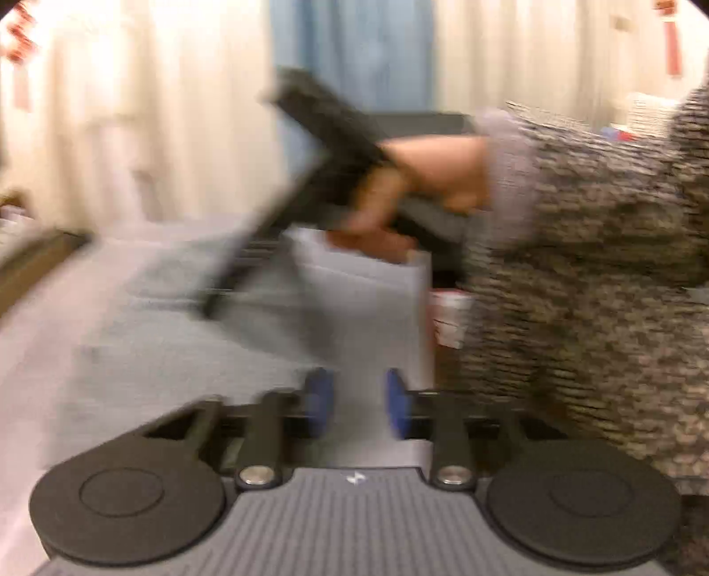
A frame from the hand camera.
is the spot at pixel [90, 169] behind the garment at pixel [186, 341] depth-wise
yes
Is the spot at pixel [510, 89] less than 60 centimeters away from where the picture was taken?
no
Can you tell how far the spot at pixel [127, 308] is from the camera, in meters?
0.381 meters
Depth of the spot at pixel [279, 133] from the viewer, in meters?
1.415 meters
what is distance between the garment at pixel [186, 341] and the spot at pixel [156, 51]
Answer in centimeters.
174.8 centimeters
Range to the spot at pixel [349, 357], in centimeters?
28.2 centimeters
